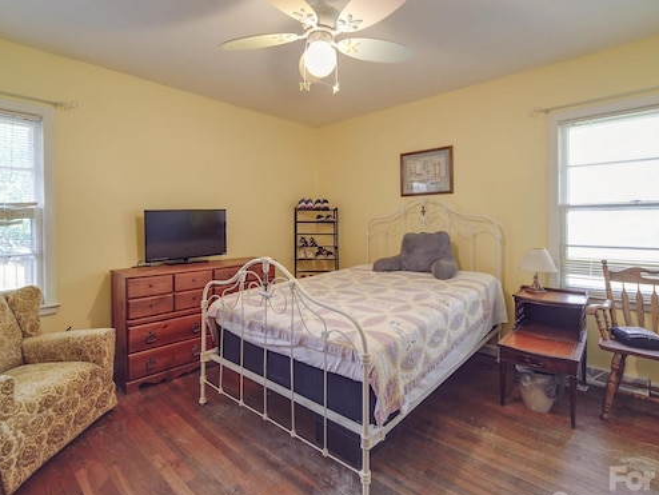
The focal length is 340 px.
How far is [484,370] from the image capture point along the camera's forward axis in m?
3.14

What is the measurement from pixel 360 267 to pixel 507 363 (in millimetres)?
1642

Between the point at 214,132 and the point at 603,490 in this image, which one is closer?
the point at 603,490

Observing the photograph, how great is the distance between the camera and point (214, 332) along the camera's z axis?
97.6 inches

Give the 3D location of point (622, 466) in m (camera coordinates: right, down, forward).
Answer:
(1.56, 1.15, 1.95)

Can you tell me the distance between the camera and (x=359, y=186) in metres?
4.29

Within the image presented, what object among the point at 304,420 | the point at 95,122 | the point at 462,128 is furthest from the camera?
the point at 462,128

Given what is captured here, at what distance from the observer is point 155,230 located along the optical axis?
300 centimetres

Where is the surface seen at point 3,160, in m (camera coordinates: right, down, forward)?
(-2.42, -0.65, 2.41)

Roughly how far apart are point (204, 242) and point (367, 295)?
5.79ft

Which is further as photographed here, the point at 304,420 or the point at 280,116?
the point at 280,116

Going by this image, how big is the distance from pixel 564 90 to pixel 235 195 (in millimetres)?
3292

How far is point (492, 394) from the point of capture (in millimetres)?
2709

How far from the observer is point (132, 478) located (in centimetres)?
182

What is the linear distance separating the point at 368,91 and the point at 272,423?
3.06m

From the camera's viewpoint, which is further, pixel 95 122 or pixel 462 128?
pixel 462 128

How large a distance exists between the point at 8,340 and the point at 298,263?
292 centimetres

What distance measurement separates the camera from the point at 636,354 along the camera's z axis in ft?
7.20

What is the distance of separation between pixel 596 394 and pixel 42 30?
4.76 meters

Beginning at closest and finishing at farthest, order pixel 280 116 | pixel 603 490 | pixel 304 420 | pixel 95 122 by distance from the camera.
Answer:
pixel 603 490 < pixel 304 420 < pixel 95 122 < pixel 280 116

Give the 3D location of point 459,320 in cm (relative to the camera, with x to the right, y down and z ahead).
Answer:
(87, 48, 235)

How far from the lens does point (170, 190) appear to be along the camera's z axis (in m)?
3.27

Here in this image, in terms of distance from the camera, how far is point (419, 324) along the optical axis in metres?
1.91
